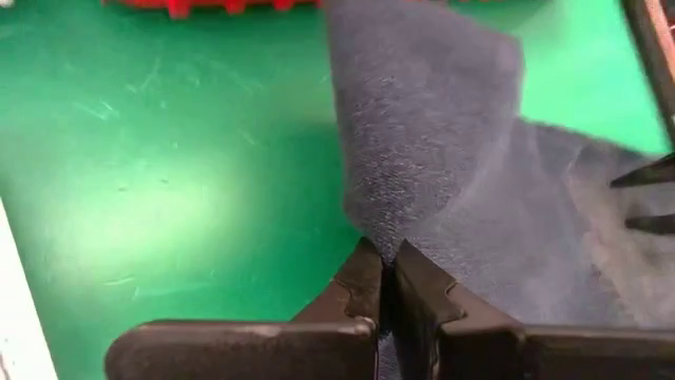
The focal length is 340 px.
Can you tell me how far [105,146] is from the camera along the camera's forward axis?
0.576ft

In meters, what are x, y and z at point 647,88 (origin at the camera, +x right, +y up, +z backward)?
(0.482, 0.166, -0.531)

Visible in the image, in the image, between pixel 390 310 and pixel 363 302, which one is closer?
pixel 363 302

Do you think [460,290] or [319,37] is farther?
[319,37]

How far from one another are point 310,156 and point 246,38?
89mm

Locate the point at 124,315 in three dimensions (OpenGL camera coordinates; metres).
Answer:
(-0.106, -0.060, -0.166)

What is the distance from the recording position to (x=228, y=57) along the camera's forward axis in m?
0.216

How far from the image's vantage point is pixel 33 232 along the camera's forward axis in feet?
0.511

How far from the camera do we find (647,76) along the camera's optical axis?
540 millimetres

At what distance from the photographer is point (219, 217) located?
0.643 ft

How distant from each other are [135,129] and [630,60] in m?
0.673

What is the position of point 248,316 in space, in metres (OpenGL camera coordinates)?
(-0.052, -0.069, -0.193)

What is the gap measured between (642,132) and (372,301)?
61.8 centimetres

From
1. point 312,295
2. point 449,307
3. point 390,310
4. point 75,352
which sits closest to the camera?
point 449,307

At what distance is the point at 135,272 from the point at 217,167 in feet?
0.231

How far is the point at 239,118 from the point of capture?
0.697ft

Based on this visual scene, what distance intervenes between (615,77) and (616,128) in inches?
3.43

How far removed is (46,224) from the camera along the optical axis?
15.9 cm

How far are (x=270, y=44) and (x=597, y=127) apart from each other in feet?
1.391

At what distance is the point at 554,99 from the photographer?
15.48 inches

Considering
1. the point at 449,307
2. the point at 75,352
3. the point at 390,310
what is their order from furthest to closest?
the point at 75,352
the point at 390,310
the point at 449,307

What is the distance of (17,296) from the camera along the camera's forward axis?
0.137m

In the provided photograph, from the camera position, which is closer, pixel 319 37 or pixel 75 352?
pixel 75 352
